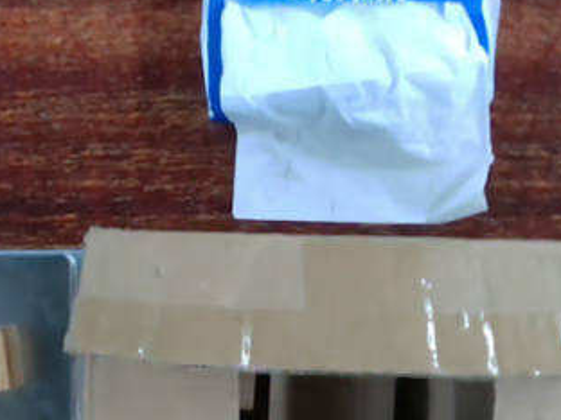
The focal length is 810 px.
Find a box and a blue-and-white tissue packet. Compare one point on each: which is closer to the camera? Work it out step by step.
Box: at (525, 315), depth ≈ 29.2 cm
Blue-and-white tissue packet: at (351, 43), depth ≈ 39.9 cm
Depths: 29.2 < 39.9
Closer: box
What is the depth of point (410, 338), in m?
0.29
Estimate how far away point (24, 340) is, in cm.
43.0
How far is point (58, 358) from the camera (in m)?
0.43
